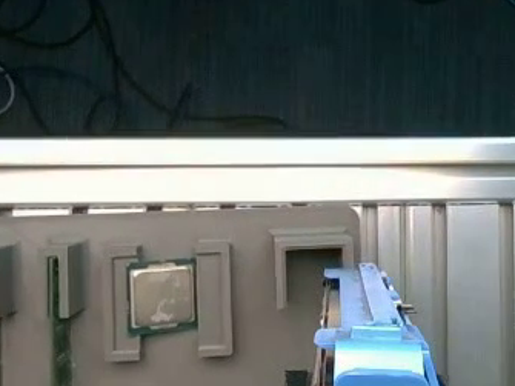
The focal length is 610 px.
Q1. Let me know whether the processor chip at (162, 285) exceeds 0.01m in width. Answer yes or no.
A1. yes

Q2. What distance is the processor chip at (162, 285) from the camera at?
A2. 316mm

